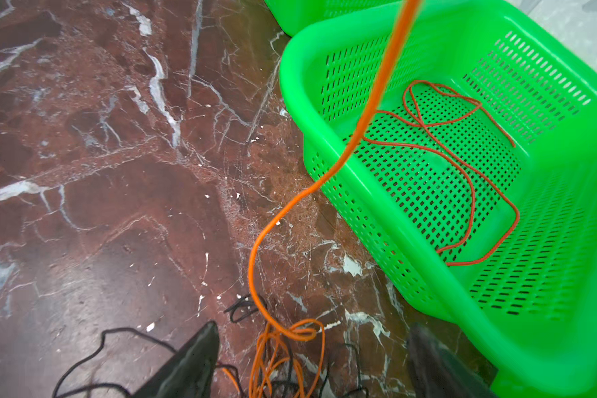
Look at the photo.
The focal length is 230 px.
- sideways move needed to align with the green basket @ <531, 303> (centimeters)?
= right: 16.0
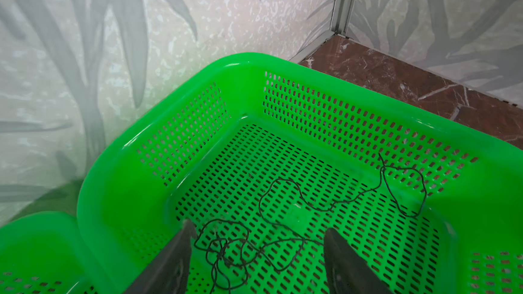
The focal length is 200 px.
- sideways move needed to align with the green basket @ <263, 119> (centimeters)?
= right: 1.3
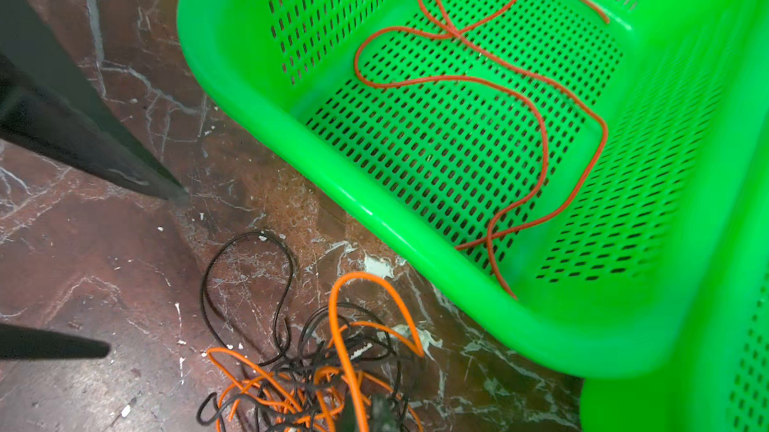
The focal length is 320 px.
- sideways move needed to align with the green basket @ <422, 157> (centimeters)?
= right: 4.8
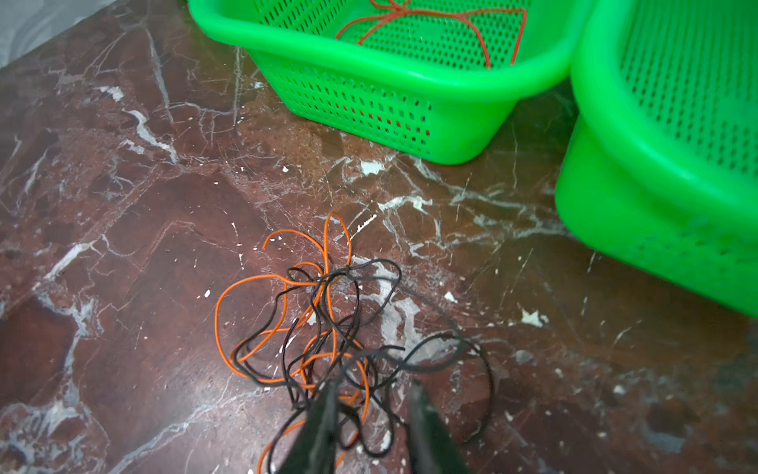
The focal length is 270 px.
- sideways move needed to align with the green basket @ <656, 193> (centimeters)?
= right: 9.9
